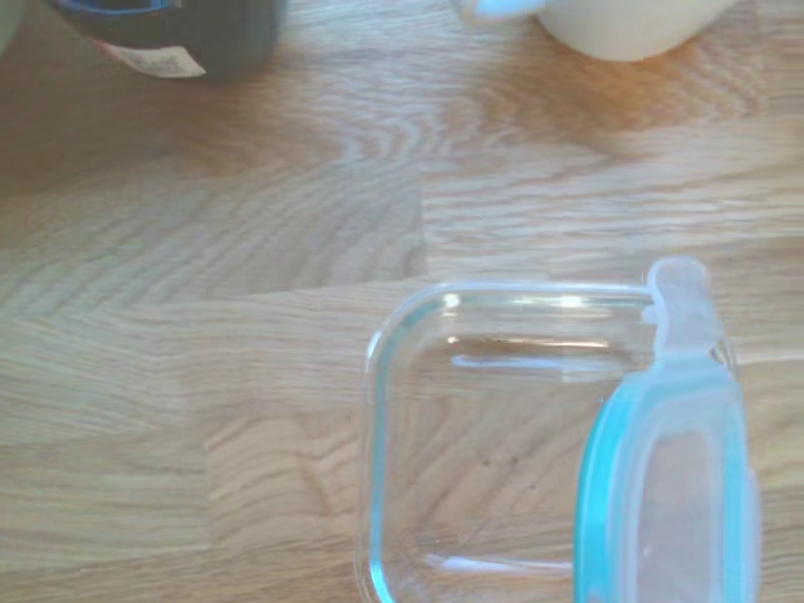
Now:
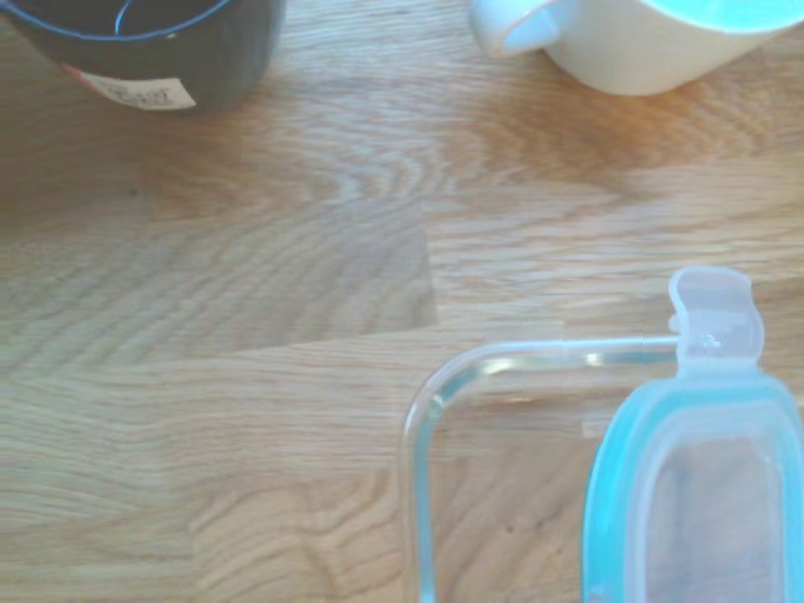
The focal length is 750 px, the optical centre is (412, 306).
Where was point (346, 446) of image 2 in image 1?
[342, 382]
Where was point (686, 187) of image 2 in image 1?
[675, 149]
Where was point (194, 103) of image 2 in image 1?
[203, 71]
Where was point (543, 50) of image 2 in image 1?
[535, 19]
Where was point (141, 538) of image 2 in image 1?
[163, 452]
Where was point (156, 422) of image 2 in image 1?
[178, 354]
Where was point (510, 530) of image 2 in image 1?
[487, 464]
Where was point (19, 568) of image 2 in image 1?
[61, 472]
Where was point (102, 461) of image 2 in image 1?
[132, 385]
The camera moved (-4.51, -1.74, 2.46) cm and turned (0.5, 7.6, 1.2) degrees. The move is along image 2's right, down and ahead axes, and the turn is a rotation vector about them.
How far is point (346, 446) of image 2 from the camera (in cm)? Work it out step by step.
Same point in image 1: (342, 382)
Lens distortion: small
Corrected for the turn = (342, 382) rotated by (-0.5, -7.6, -1.2) degrees = (241, 393)
Parallax in x = 241 − 346 = -105 px
Pixels from centre = 241 − 412 = -171 px
Depth = (focal length × move right − pixels from centre × move ahead) ÷ parallax = (750 × (-4.51) − (-171) × 2.46) ÷ (-105) = (-3382.5 − (-420.66)) ÷ (-105) = -2961.84 ÷ (-105) = 28.2 cm
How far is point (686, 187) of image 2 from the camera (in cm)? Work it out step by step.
Same point in image 1: (675, 149)
Lens distortion: small
Corrected for the turn = (675, 149) rotated by (-0.5, -7.6, -1.2) degrees = (564, 157)
Parallax in x = 564 − 686 = -122 px
Pixels from centre = 564 − 412 = 152 px
Depth = (focal length × move right − pixels from centre × move ahead) ÷ parallax = (750 × (-4.51) − 152 × 2.46) ÷ (-122) = (-3382.5 − 373.92) ÷ (-122) = -3756.42 ÷ (-122) = 30.8 cm
